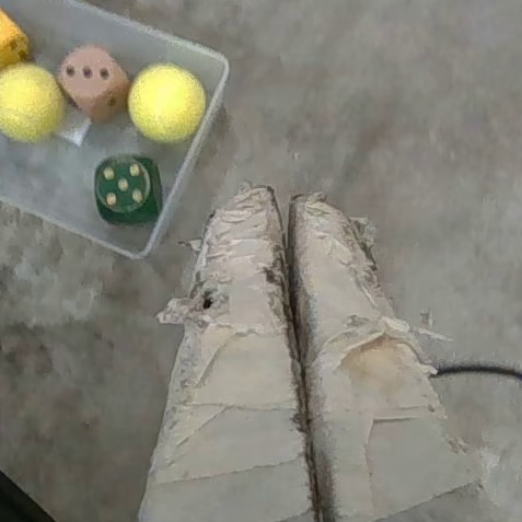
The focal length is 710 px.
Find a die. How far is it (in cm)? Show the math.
Pixel: (94, 81)
Opposite edges: (68, 55), (122, 109)
Apparent size = √((122 − 68)² + (109 − 55)²) = 76 px
Physical size ≈ 6.4 cm
Distance from the camera = focal length × physical size / apparent size = 710 × 6.4 / 76 = 59.8 cm
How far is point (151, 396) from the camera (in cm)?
62.0
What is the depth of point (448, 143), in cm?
62.0
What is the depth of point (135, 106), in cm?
59.3
